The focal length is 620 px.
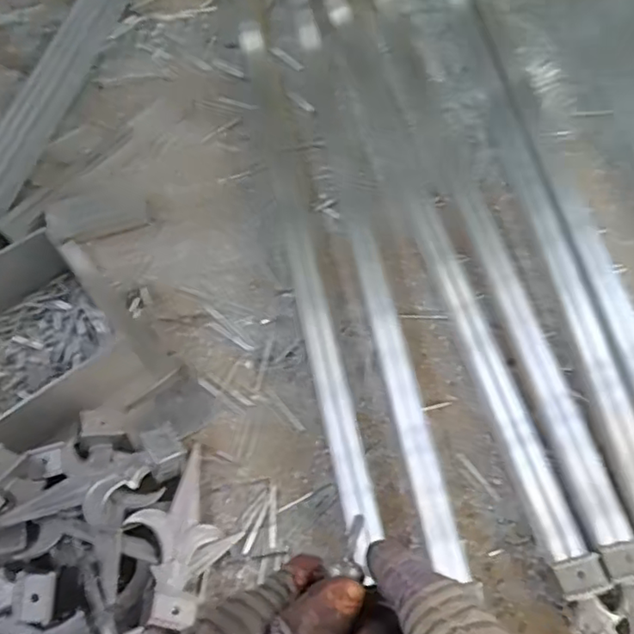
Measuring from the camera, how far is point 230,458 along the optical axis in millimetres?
552

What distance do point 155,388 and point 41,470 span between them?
0.376 feet

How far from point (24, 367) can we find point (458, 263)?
0.426m

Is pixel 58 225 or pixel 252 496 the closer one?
pixel 252 496

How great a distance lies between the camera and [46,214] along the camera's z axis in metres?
0.622

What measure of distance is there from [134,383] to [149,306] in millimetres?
90

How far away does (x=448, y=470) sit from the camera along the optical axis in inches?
21.60

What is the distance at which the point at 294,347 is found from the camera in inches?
23.59

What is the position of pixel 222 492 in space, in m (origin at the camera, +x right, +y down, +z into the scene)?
(-0.081, 0.151, 0.534)

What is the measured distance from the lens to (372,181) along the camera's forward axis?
0.703m

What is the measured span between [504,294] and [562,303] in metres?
0.054

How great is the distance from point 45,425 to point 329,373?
0.241 m

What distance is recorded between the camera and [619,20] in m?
0.849

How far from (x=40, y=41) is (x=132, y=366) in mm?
542

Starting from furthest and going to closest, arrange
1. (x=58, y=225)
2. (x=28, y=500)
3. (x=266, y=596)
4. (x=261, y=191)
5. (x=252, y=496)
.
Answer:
1. (x=261, y=191)
2. (x=58, y=225)
3. (x=252, y=496)
4. (x=28, y=500)
5. (x=266, y=596)

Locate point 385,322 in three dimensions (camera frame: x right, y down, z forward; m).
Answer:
(0.064, 0.005, 0.580)

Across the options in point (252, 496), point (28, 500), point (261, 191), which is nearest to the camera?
point (28, 500)

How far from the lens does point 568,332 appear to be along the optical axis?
0.588 metres

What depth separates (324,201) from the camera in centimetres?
68.8

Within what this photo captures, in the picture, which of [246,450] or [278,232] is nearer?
[246,450]

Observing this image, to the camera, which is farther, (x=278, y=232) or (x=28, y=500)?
(x=278, y=232)

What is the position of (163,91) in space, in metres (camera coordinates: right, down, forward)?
(-0.193, -0.285, 0.776)

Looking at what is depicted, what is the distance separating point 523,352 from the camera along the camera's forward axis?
574 mm
